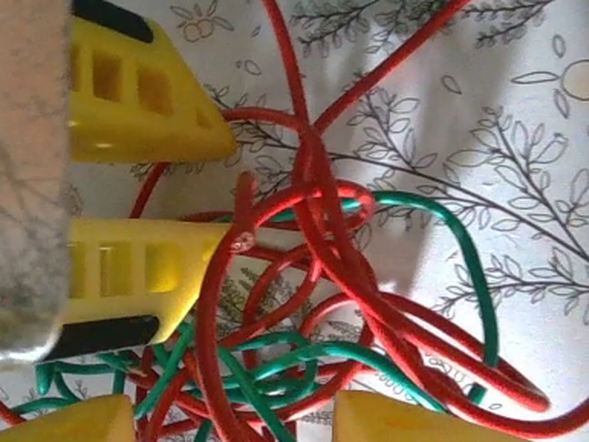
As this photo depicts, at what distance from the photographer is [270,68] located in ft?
0.510

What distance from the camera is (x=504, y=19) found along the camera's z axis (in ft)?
0.462

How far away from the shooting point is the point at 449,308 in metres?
0.151

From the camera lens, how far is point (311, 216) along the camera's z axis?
0.128m

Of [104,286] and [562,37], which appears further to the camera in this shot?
[562,37]

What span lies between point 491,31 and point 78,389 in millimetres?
152

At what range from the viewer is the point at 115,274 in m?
0.110

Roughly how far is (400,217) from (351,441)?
77 millimetres

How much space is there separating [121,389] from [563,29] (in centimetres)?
14.2

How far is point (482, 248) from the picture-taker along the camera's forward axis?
14.8 cm

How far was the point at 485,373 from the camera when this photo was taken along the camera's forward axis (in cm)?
13.4

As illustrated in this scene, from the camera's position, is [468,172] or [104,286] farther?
[468,172]

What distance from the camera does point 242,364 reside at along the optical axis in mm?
160

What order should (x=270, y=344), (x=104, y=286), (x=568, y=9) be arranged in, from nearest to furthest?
(x=104, y=286) → (x=568, y=9) → (x=270, y=344)

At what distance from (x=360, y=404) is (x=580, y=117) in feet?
0.299

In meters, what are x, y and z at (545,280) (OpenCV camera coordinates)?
(0.057, 0.014, 0.145)

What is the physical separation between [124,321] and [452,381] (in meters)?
0.082

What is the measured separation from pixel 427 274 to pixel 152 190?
77 mm

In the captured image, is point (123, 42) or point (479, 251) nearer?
point (123, 42)

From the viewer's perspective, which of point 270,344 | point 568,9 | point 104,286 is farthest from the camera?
point 270,344

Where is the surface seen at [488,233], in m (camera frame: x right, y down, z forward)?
(0.045, 0.003, 0.147)

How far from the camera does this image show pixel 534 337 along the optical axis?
14.7 centimetres

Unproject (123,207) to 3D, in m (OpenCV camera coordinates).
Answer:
(-0.050, -0.004, 0.171)
